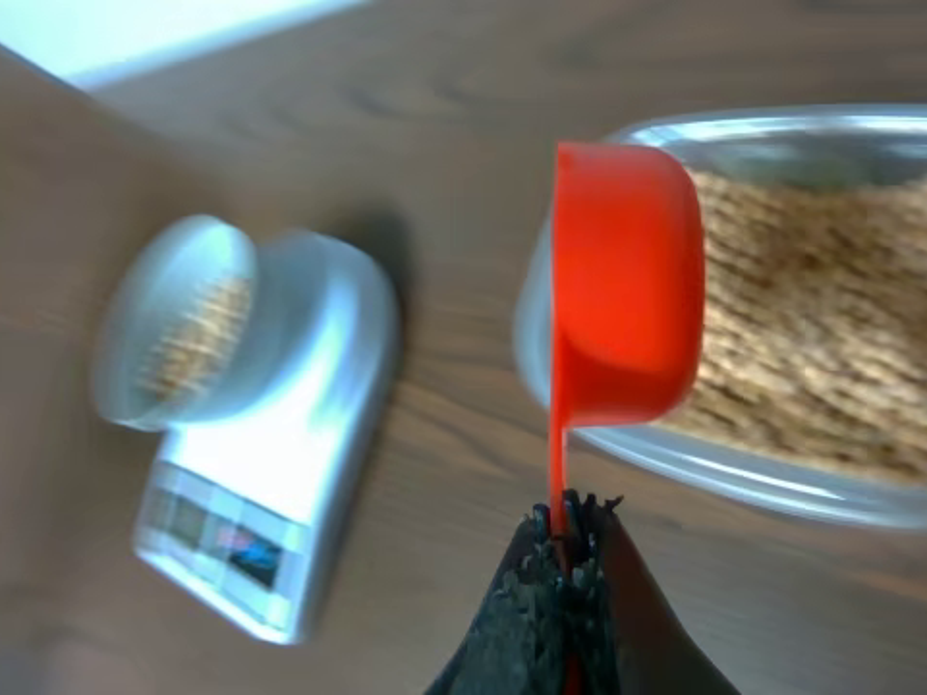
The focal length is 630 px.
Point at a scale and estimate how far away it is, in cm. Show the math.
Pixel: (255, 470)
Edge pixels: (214, 608), (327, 239)
Size in pixels = √((327 − 214)² + (608 − 239)²) = 386 px
Physical size ≈ 22.1 cm
Distance = focal length × physical size / size in pixels = 630 × 22.1 / 386 = 36.1 cm
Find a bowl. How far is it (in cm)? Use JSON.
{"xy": [804, 145], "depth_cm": 20.4}
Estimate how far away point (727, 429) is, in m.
0.20
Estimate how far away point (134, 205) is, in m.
0.65
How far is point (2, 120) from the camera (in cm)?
87.4
